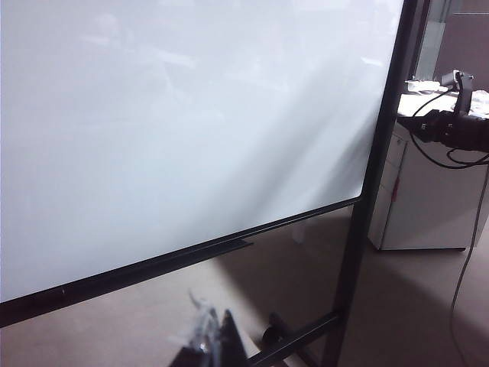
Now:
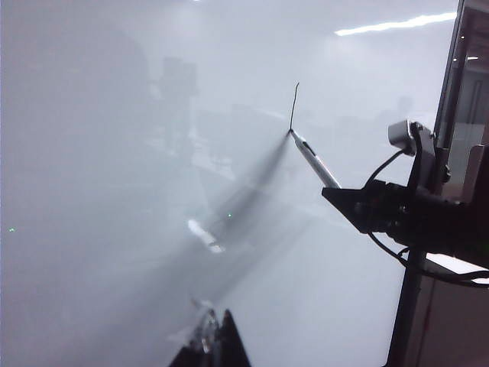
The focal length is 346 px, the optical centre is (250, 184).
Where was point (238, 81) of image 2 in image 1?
out of view
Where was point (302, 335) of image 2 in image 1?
[276, 145]
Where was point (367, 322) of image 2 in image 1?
[343, 143]
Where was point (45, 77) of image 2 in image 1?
out of view
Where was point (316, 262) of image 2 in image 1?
[291, 57]
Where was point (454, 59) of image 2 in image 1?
out of view
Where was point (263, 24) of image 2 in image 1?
out of view
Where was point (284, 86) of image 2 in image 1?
out of view
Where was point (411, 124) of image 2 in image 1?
moved
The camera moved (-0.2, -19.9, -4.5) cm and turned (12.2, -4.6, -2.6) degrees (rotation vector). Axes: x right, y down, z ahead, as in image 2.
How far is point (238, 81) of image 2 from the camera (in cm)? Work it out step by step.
In image 1: out of view, so can't triangulate
Depth by eye ≈ 40.7 cm
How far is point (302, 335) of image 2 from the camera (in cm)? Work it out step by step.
In image 1: (276, 145)
Lens distortion: small
With the camera's turn undone = (276, 145) rotated by (-12.2, 4.6, 2.6) degrees = (304, 221)
Shift in y = 221 - 335 = -114 px
Pixels from centre = 221 - 184 = 37 px
Depth = (focal length * move down - pixels from centre * move ahead) / shift = (346 * (-19.9) - 37 * (-4.5)) / (-114) = (-6885.4 - (-166.5)) / (-114) = -6718.9 / (-114) = 58.9 cm
